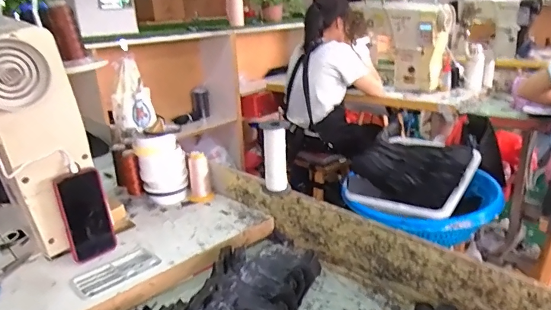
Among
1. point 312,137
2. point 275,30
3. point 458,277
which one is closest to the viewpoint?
point 458,277

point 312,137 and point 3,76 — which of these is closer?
point 3,76

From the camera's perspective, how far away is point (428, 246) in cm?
64.3

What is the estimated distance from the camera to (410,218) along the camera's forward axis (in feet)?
4.452

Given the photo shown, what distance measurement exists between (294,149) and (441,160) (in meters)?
0.791

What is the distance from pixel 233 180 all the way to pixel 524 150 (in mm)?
1568

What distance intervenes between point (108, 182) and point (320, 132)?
1.124 meters

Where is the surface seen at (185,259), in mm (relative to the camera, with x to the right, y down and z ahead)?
(-165, 192, 770)

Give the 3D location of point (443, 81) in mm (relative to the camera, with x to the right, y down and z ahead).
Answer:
(830, -365, 2077)

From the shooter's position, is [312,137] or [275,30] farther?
[275,30]

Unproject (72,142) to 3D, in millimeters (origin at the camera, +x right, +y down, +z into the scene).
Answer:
(-422, -26, 873)

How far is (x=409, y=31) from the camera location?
197.6cm

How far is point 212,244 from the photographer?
0.820 metres

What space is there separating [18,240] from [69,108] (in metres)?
0.308

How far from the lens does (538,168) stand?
199.4 centimetres

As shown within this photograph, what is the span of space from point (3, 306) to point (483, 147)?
1693 millimetres

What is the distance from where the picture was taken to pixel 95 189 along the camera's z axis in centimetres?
77.3

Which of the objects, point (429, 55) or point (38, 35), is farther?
point (429, 55)

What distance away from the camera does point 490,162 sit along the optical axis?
1.734m

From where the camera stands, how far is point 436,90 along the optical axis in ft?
6.697

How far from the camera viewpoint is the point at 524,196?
6.579 feet

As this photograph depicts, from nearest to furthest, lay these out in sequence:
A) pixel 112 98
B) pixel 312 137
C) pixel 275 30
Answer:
pixel 112 98, pixel 312 137, pixel 275 30

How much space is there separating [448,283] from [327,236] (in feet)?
0.775
